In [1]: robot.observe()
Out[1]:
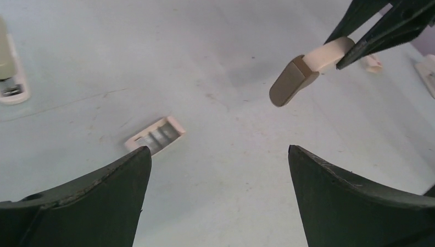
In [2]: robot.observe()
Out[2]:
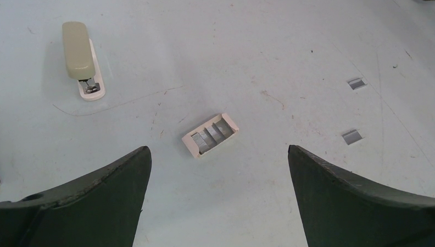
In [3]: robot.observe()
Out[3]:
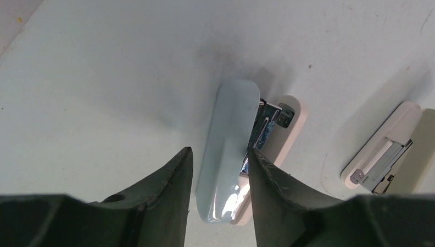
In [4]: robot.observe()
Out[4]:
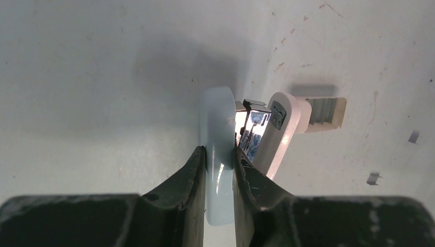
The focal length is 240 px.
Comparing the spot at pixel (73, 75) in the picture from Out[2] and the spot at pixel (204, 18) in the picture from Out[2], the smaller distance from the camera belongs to the spot at pixel (73, 75) in the picture from Out[2].
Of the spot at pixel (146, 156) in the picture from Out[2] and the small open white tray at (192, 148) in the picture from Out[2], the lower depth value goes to the spot at pixel (146, 156) in the picture from Out[2].
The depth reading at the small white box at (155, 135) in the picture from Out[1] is 11.3 inches.
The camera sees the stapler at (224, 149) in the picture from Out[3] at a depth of 5.6 inches.
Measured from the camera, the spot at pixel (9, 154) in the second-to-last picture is 5.1 inches away.
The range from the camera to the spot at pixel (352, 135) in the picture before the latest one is 8.8 inches.
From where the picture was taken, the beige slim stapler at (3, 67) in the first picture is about 9.0 inches away.
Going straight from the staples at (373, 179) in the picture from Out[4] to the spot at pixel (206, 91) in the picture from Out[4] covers 12.4 inches.
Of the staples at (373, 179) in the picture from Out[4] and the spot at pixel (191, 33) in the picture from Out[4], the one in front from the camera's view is the spot at pixel (191, 33) in the picture from Out[4].
